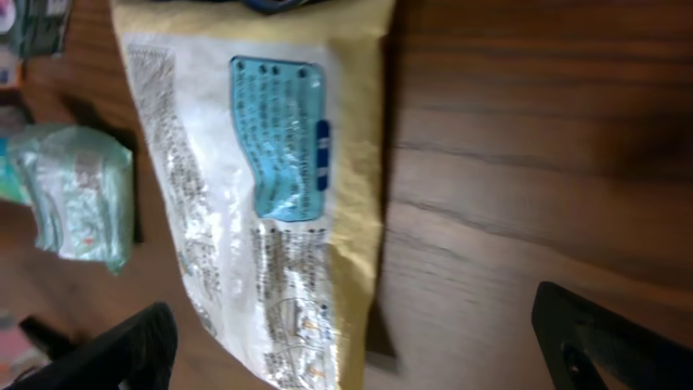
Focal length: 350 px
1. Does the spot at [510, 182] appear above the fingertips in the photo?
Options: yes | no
yes
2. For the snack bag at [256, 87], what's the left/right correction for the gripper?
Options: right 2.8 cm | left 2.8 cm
left 2.8 cm
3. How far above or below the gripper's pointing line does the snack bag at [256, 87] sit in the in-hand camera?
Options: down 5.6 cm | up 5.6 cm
up 5.6 cm
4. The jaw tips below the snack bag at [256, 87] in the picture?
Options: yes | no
yes
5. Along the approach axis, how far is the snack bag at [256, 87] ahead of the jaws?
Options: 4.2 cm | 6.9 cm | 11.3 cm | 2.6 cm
4.2 cm
